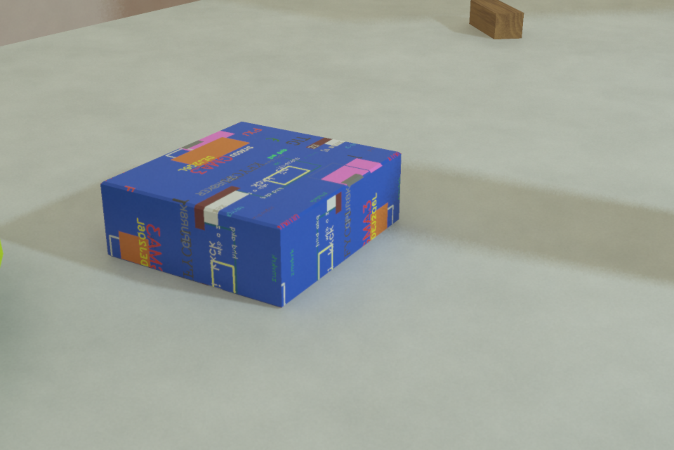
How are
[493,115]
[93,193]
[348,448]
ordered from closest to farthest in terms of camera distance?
[348,448], [93,193], [493,115]

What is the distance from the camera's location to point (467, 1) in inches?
29.46

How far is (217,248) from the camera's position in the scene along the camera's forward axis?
0.28 metres

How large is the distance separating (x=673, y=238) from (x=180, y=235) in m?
0.17

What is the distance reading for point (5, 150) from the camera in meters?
0.40

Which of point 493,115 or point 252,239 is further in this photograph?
point 493,115

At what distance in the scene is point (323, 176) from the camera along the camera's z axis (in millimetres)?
300

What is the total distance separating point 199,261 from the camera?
0.28 m

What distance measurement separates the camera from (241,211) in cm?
27.2

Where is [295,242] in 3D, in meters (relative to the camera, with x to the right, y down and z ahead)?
(-0.013, 0.005, 0.271)

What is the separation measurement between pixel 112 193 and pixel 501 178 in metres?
0.16

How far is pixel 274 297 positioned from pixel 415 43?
0.37m

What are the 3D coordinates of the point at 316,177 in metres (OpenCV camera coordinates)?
(-0.007, -0.016, 0.299)

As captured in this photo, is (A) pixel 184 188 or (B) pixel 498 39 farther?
(B) pixel 498 39

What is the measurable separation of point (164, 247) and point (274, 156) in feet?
0.17

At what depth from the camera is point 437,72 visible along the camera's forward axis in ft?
1.75

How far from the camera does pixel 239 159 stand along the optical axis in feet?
1.03
